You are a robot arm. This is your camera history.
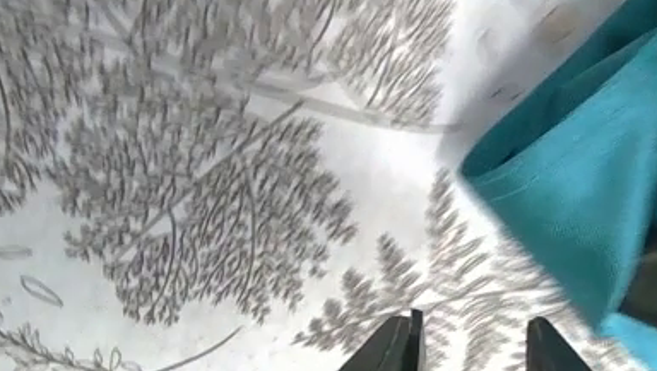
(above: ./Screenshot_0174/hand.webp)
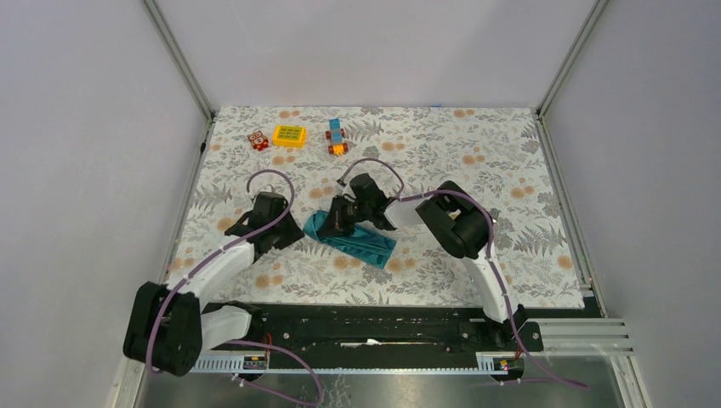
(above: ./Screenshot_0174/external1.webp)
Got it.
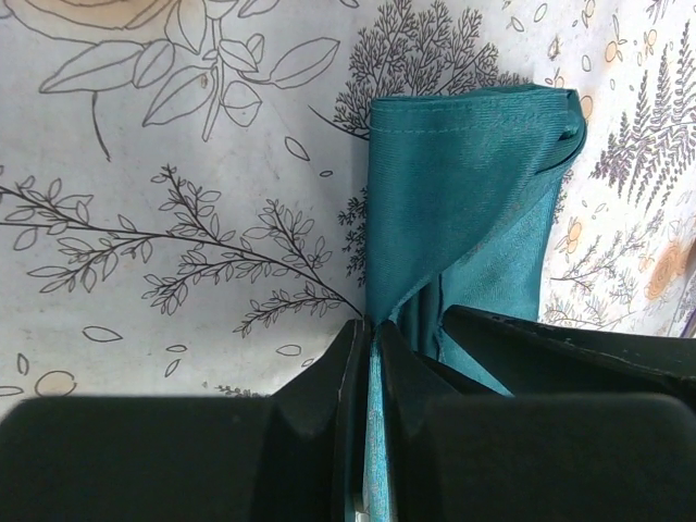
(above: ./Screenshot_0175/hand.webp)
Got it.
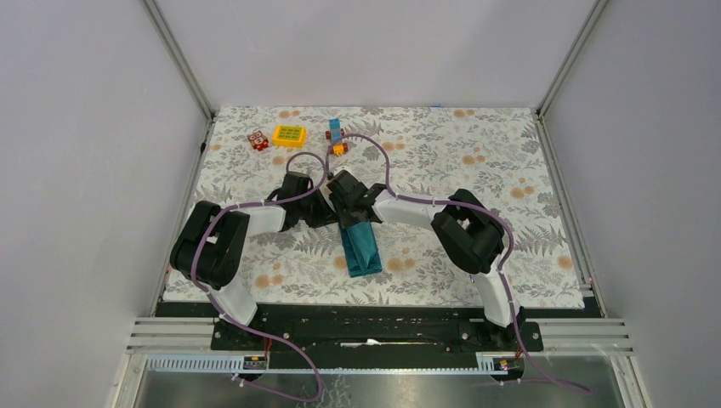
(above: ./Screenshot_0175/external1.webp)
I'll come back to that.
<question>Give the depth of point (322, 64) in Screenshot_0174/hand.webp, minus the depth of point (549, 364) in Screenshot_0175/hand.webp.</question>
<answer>0.035m.</answer>
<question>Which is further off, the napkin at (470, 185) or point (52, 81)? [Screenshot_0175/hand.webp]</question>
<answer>The napkin at (470, 185).</answer>
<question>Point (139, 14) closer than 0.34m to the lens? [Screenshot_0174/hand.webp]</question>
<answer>Yes.</answer>
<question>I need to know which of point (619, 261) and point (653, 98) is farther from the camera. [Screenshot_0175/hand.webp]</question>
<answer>Point (619, 261).</answer>
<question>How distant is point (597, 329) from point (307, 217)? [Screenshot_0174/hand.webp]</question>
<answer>0.075m.</answer>
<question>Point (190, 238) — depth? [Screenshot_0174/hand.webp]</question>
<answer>0.171m.</answer>
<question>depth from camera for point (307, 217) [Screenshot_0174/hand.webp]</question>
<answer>0.175m.</answer>
